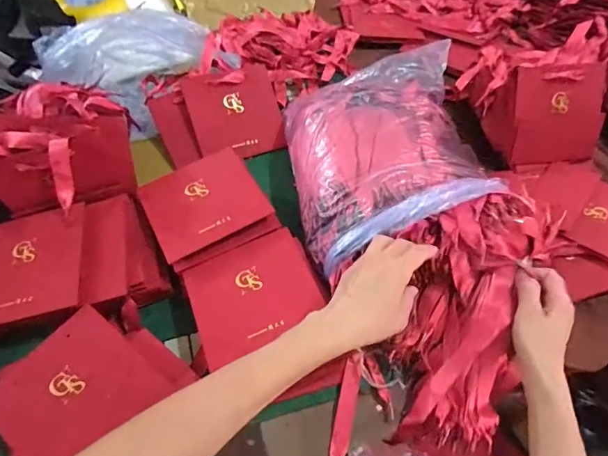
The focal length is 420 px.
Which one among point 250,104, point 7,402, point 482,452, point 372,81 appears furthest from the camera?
point 482,452

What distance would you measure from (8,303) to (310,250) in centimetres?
33.9

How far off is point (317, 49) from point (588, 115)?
18.48 inches

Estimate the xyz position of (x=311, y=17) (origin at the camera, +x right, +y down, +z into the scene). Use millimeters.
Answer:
(17, -423, 859)

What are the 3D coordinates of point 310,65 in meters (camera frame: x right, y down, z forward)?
(0.013, -0.295, 0.772)

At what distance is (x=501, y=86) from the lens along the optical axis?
0.65 metres

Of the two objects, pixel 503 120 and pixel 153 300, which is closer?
pixel 153 300

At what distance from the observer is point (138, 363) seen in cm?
46.1

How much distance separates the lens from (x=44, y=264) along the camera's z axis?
0.49 metres

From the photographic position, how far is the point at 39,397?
1.368ft

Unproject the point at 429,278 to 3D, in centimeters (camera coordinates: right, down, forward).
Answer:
(13.9, 5.6, 45.3)

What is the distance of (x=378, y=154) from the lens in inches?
20.08

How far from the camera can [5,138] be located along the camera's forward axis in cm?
48.9

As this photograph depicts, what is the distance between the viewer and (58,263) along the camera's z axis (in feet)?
1.60

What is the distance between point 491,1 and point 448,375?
2.588 feet

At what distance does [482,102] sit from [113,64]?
0.60 metres

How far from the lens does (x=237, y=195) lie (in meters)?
0.53

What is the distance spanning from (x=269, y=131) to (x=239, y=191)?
7.18 inches

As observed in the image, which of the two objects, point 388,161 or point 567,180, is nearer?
point 388,161

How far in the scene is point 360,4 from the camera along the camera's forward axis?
88.7 cm

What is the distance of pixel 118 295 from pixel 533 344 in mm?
449

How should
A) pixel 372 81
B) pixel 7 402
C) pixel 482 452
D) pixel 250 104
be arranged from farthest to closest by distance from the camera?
1. pixel 482 452
2. pixel 250 104
3. pixel 372 81
4. pixel 7 402

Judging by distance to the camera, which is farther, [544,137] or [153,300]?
[544,137]
